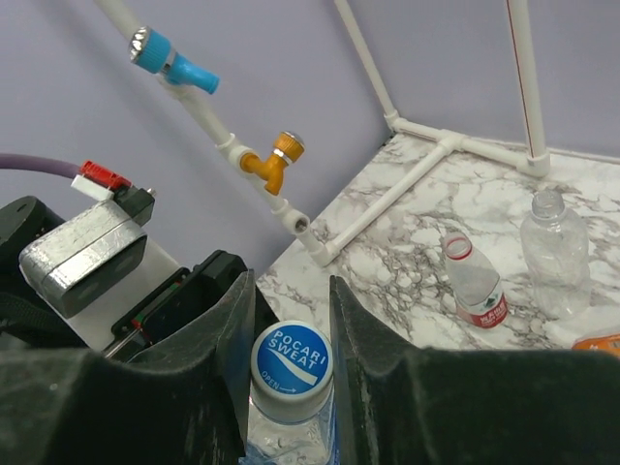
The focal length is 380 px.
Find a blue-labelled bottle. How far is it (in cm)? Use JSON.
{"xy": [281, 412], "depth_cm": 12.5}
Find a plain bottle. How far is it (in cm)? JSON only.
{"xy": [554, 232], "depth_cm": 38.4}
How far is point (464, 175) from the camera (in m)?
0.733
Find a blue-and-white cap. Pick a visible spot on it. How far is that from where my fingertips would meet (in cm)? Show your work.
Where the fingertips would meet: pixel (298, 285), depth: about 14.9 cm
Blue-and-white cap: pixel (292, 353), depth: about 12.7 cm
Forward = object depth - fingertip depth = 12.7 - 14.9 = -2.2 cm
Right of the fingertips: about -0.1 cm
Down from the fingertips: about 2.0 cm
Total distance = sqrt(forward^2 + right^2 + down^2) = sqrt((-2.2)^2 + (-0.1)^2 + 2.0^2) = 3.0 cm
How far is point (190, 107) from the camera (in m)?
0.504
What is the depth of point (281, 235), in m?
0.876
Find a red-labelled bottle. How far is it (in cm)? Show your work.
Location: (472, 275)
Edge pixels: (452, 285), (498, 273)
Size in the image = sqrt((498 - 452)^2 + (285 - 273)^2) = 48 px
Physical size: about 5.9 cm
Depth = focal length * physical size / size in the image = 380 * 5.9 / 48 = 46.7 cm
